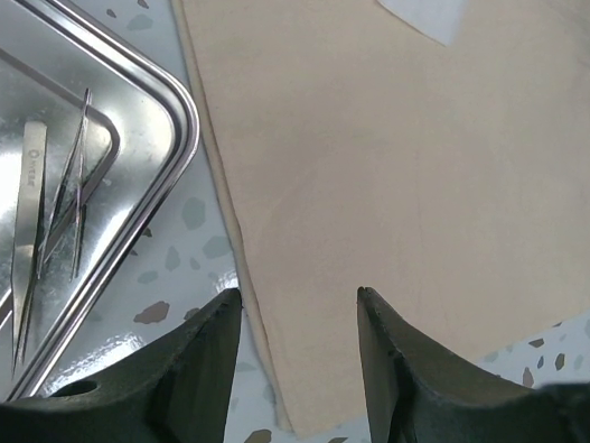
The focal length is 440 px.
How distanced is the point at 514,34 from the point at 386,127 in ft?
0.434

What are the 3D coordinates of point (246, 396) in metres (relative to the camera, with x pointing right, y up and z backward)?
(-0.032, -0.115, -0.290)

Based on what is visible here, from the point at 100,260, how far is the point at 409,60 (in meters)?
0.233

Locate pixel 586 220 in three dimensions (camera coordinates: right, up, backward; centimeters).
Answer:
(25.7, 0.1, -36.6)

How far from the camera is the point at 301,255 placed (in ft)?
0.932

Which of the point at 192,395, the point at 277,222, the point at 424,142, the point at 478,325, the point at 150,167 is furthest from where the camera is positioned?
the point at 478,325

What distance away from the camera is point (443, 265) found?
32.2cm

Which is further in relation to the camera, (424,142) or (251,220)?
(424,142)

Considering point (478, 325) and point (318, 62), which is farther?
point (478, 325)

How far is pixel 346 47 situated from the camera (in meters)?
0.277

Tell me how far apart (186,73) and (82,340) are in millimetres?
163

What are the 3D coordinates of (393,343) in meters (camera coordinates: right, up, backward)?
(0.021, -0.027, -0.094)

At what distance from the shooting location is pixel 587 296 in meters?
0.377

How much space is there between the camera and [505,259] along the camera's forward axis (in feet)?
1.120

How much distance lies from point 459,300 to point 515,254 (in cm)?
6.4

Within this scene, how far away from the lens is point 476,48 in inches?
12.15

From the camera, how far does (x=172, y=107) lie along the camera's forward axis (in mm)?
253

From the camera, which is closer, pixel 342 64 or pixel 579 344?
pixel 342 64

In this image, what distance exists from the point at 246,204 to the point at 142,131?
0.234 ft

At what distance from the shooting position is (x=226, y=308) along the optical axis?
0.403ft

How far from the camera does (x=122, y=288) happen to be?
0.258 meters

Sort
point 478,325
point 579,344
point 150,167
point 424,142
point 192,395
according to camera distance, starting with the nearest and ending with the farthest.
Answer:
point 192,395 < point 150,167 < point 424,142 < point 478,325 < point 579,344

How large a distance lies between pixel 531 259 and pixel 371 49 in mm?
216
